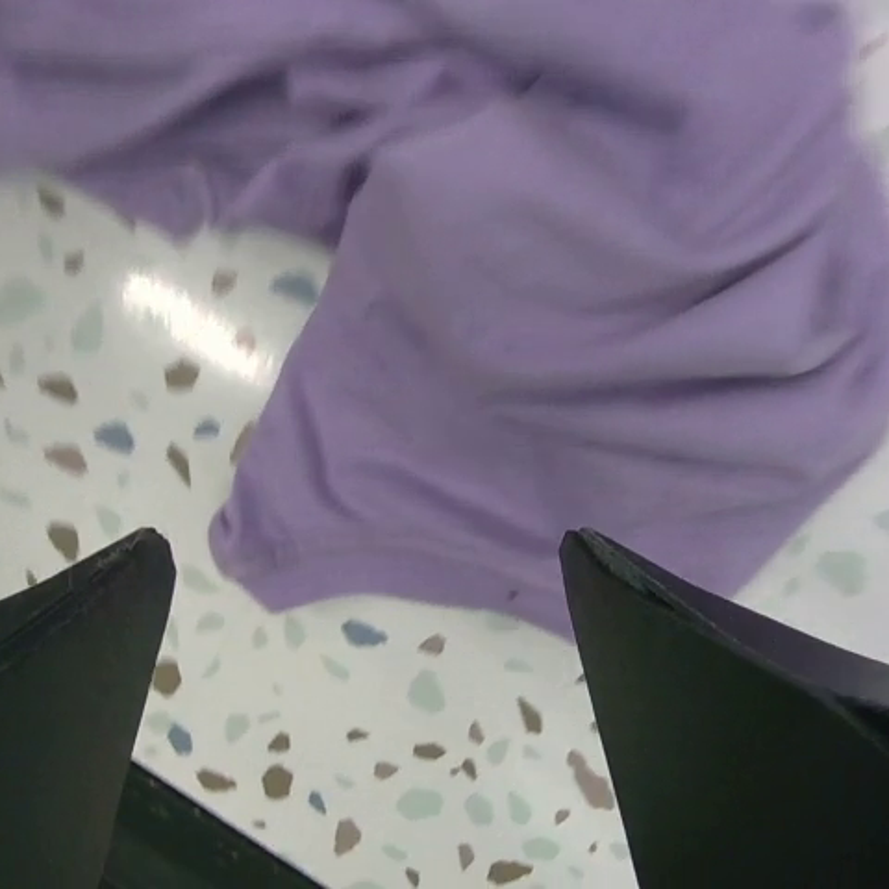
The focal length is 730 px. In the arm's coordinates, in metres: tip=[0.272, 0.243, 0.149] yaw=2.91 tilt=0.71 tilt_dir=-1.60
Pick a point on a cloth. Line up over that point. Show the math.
Cloth: at (597, 334)
Where the gripper would land: (427, 440)
Offset right in the picture: about 0.052 m
Offset up in the picture: about 0.041 m
Picture right, in the arm's axes = (cos(yaw), sin(yaw)) = (cos(2.91), sin(2.91)) = (-0.973, 0.230)
Picture up, in the arm's axes = (-sin(yaw), cos(yaw)) = (-0.230, -0.973)
Move = offset right * picture right + offset up * picture up = 0.052 * (-0.973, 0.230) + 0.041 * (-0.230, -0.973) = (-0.060, -0.028) m
Goal = tip + move = (0.272, 0.243) + (-0.060, -0.028) = (0.212, 0.215) m
Length of the move = sqrt((-0.060)^2 + (-0.028)^2) = 0.066 m
Lined up already (within 0.02 m)? 0.066 >= 0.02, so no
